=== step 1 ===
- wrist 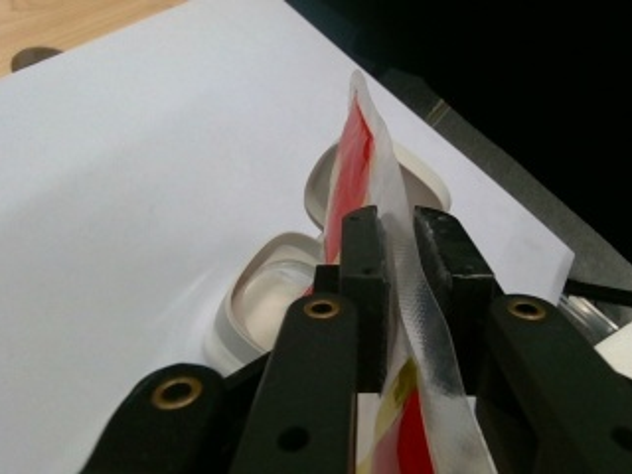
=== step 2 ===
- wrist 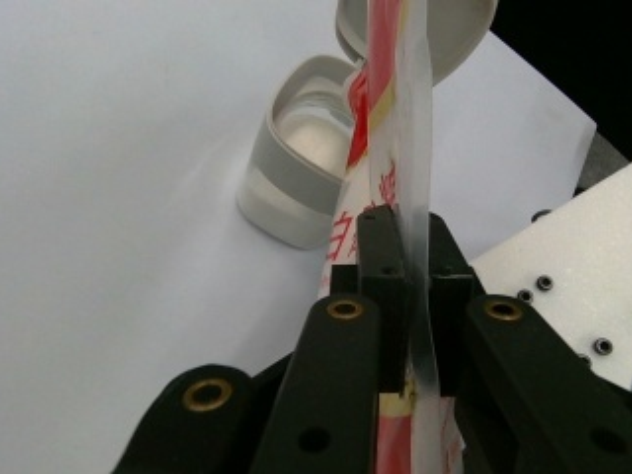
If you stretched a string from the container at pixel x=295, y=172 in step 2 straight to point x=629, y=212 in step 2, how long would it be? ~5.8 inches
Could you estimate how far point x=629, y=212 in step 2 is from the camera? ~4.5 inches
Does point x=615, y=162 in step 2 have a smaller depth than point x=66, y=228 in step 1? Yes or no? no
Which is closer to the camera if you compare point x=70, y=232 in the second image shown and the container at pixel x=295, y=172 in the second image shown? the container at pixel x=295, y=172 in the second image shown
